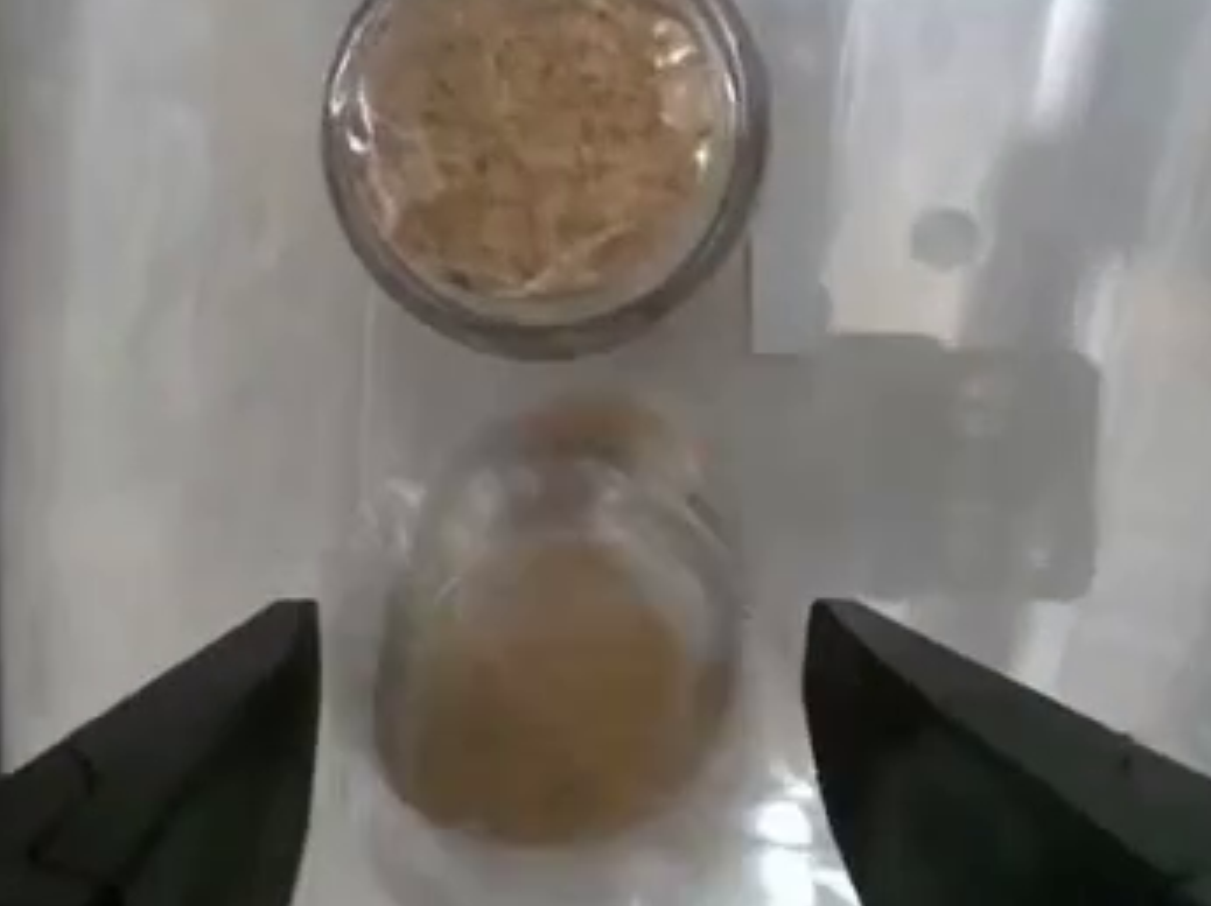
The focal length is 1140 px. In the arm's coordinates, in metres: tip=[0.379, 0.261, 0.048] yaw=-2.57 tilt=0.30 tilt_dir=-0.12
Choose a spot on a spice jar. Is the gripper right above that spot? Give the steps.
Spice jar: at (544, 103)
Where the gripper would land: (574, 659)
Gap right in the picture ≈ 0.000 m
Gap up in the picture ≈ 0.050 m
Picture right, in the arm's axes = (cos(yaw), sin(yaw)) = (cos(-2.57), sin(-2.57)) = (-0.841, -0.541)
Picture up, in the arm's axes = (-sin(yaw), cos(yaw)) = (0.541, -0.841)
Move = gap right × picture right + gap up × picture up = 0.000 × (-0.841, -0.541) + 0.050 × (0.541, -0.841) = (0.027, -0.042) m
Target = tip + move = (0.379, 0.261) + (0.027, -0.042) = (0.406, 0.219) m
Length of the move = √(0.027² + (-0.042)²) = 0.050 m
Lined up (within 0.02 m)? 0.050 ≥ 0.02, so no
